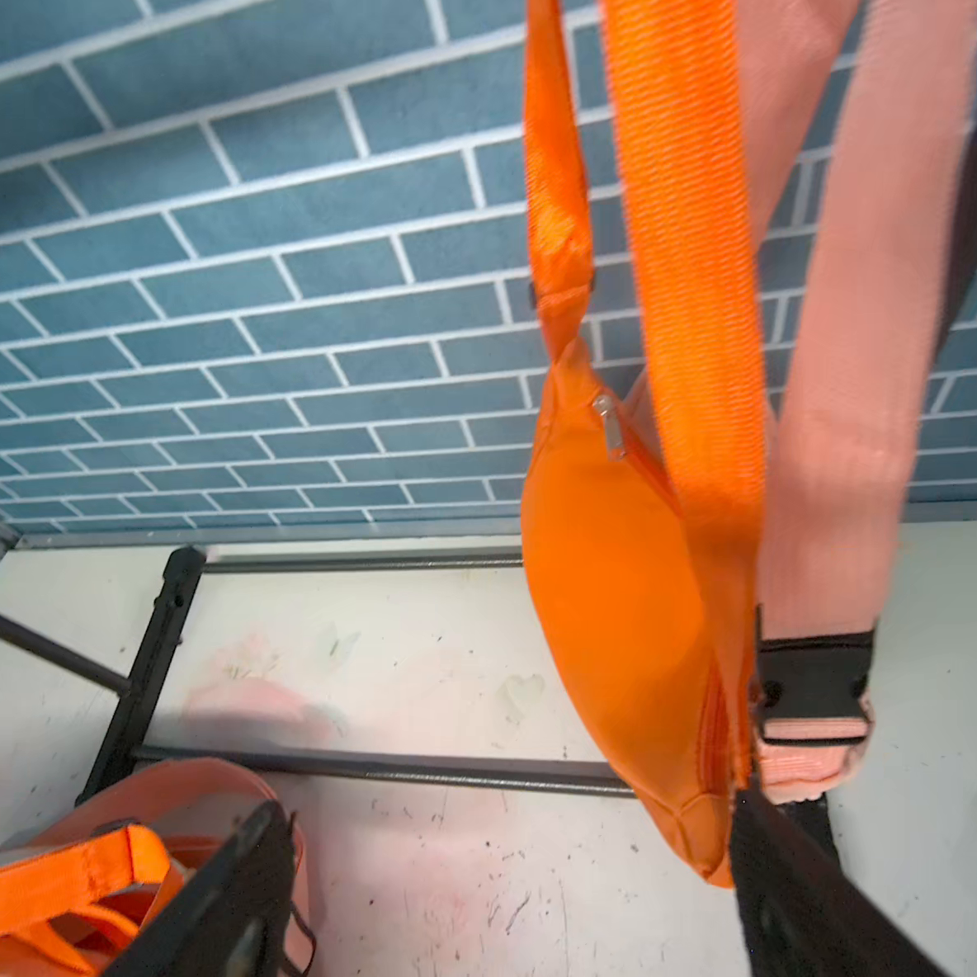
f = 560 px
Prompt: How much farther forward along the gripper's axis is the black buckle at pixel (808, 682) than the fingertips (centimeters)? Round it. Answer in a sentence.
Response: To be level with the black buckle at pixel (808, 682), the gripper must still advance 11 centimeters.

Prompt: To get my fingers lined up with the black buckle at pixel (808, 682), which way and how far do I move sideways (centimeters)? Round it. Answer in a sentence.
Response: In the left-right direction, the black buckle at pixel (808, 682) is displaced from the claw by 13 centimeters to the right.

